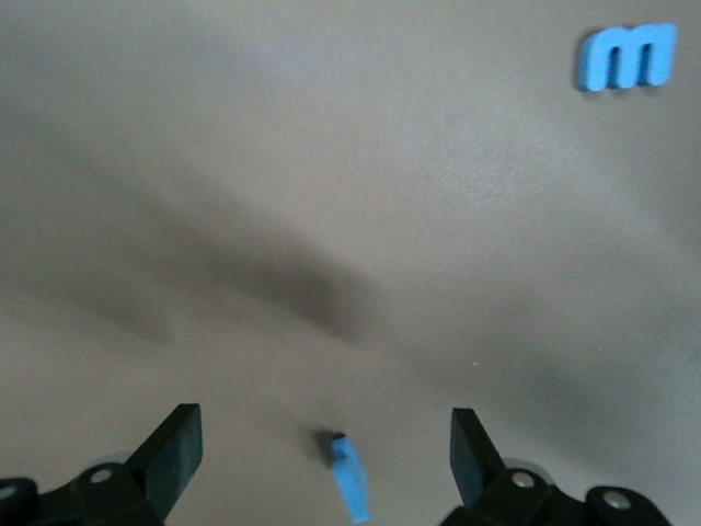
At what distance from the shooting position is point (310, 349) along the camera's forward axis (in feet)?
0.719

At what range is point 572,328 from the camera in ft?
0.749

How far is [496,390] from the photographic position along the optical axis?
0.780ft

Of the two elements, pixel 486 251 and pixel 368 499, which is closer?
pixel 486 251

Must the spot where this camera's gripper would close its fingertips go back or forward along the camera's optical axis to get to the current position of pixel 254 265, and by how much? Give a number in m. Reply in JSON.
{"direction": "forward", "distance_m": 0.038}

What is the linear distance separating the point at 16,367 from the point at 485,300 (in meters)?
0.236

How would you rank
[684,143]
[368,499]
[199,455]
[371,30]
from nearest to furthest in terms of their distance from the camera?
1. [199,455]
2. [371,30]
3. [684,143]
4. [368,499]

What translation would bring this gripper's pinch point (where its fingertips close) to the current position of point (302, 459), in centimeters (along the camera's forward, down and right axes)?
(7.8, 4.8, -1.9)

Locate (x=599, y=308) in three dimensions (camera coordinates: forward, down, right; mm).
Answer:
(226, 22, 132)

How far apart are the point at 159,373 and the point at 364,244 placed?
12.3cm

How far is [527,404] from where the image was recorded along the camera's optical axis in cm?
24.3

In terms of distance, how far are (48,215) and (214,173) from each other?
0.248 feet

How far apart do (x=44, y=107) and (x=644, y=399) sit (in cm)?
34.0

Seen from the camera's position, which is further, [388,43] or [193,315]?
[193,315]

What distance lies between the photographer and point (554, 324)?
0.745 feet

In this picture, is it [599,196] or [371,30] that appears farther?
[599,196]

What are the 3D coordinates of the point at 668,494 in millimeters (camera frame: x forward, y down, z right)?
(278, 149, 207)

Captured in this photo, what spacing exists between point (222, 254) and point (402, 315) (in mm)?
93

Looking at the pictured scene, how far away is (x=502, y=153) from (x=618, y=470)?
21.9 centimetres

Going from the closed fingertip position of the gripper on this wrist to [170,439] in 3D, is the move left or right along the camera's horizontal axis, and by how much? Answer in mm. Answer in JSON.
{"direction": "left", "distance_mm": 44}

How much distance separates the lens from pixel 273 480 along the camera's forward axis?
0.805ft

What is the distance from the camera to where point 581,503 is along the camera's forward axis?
0.103 m

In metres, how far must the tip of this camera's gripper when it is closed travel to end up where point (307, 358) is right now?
0.060

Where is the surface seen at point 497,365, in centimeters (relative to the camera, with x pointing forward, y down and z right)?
(23.2, 5.4, 7.9)

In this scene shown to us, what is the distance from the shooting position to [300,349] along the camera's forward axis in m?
0.219

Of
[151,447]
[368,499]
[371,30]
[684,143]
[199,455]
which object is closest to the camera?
[151,447]

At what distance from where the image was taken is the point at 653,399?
250 mm
